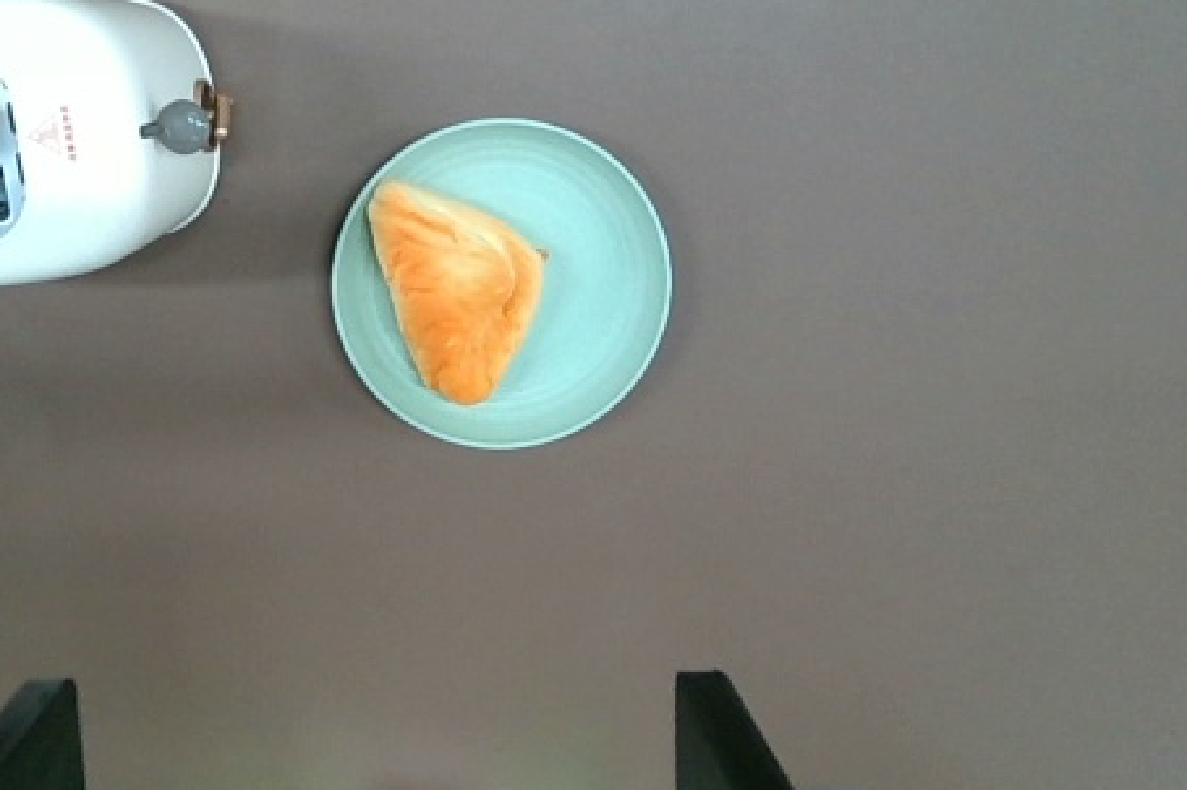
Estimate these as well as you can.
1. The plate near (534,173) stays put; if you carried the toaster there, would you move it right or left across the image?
right
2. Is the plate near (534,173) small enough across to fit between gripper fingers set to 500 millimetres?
yep
